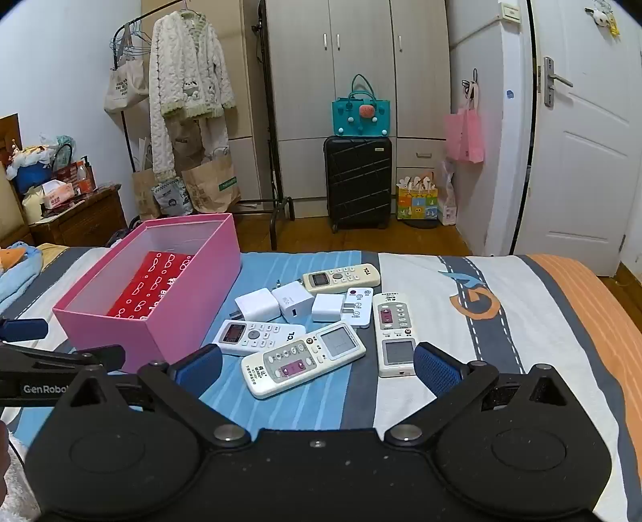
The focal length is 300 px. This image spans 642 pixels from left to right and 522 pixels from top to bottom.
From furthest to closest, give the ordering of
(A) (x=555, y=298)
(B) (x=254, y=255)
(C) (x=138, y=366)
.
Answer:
(B) (x=254, y=255) → (A) (x=555, y=298) → (C) (x=138, y=366)

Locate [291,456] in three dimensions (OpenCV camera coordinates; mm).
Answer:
(-5, 34, 50)

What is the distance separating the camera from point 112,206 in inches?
44.65

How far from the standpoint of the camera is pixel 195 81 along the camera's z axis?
3.878 ft

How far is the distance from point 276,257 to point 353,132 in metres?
1.13

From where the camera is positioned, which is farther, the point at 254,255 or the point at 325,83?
the point at 325,83

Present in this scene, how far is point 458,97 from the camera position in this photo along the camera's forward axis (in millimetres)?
1339

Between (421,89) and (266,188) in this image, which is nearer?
(421,89)

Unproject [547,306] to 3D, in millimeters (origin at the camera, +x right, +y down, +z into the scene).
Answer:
(371, 44, 378)

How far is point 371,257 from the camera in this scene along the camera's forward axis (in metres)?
0.57

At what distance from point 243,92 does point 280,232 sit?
2.974ft

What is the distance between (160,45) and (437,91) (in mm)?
1526

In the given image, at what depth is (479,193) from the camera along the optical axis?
50.81 inches

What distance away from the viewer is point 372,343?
375mm

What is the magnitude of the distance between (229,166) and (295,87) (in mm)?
603

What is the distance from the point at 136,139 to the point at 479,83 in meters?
2.01

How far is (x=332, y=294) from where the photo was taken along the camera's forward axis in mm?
439

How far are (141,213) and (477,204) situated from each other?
6.360 feet

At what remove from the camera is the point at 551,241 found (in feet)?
3.58

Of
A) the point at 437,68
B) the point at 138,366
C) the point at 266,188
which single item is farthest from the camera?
the point at 266,188

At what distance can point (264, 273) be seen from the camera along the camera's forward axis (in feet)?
1.78

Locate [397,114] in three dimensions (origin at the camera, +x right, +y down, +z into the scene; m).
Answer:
(0.463, -0.956, 1.515)
